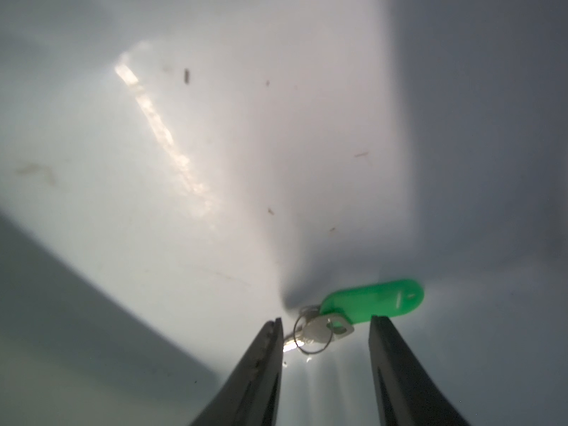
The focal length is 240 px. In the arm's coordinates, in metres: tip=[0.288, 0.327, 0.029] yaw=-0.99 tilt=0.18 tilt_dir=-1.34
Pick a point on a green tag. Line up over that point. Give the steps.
Green tag: pixel (373, 300)
Going straight down, the gripper lands at: (326, 314)
Gap right in the image ≈ 0.021 m
Gap up in the image ≈ 0.005 m
Image right, in the arm's axes = (cos(yaw), sin(yaw)) = (cos(-0.99), sin(-0.99)) = (0.549, -0.836)
Image up, in the arm's axes = (-sin(yaw), cos(yaw)) = (0.836, 0.549)
Move = gap right · image right + gap up · image up = 0.021 · (0.549, -0.836) + 0.005 · (0.836, 0.549) = (0.016, -0.015) m
New position = tip + move = (0.288, 0.327) + (0.016, -0.015) = (0.304, 0.312) m
Distance to move = √(0.016² + (-0.015)²) = 0.022 m
Lined up before the move (within 0.02 m)? 0.022 ≥ 0.02, so no
